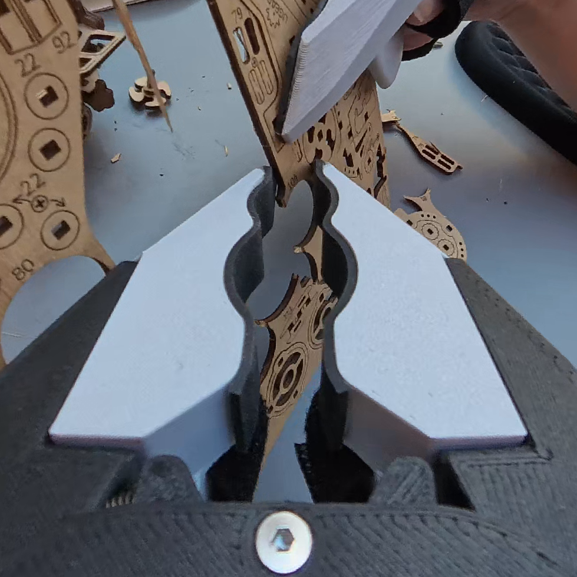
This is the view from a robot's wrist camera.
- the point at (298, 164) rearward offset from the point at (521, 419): 71 mm
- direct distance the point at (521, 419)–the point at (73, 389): 65 mm
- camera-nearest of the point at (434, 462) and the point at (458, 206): the point at (434, 462)
